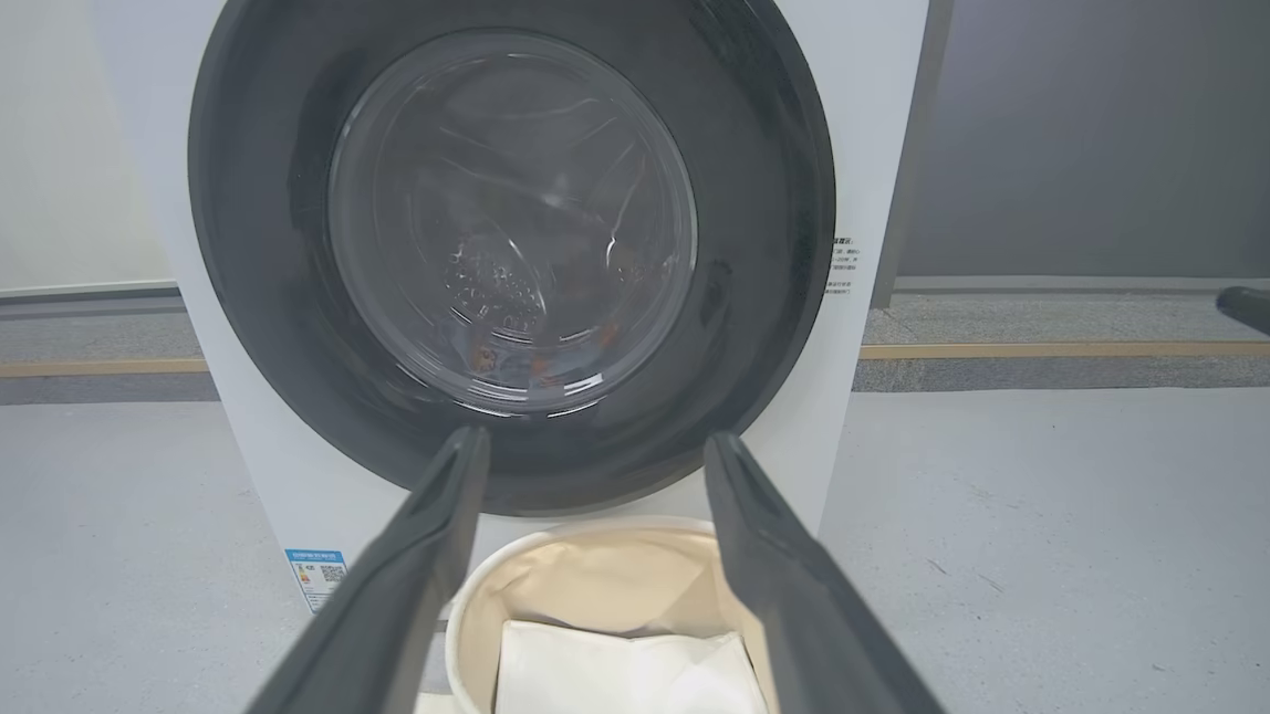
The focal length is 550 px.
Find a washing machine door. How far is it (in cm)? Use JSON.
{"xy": [241, 276], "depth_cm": 41.9}
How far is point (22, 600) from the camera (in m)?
0.756
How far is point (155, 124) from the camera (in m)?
0.388
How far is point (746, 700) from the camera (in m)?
0.516
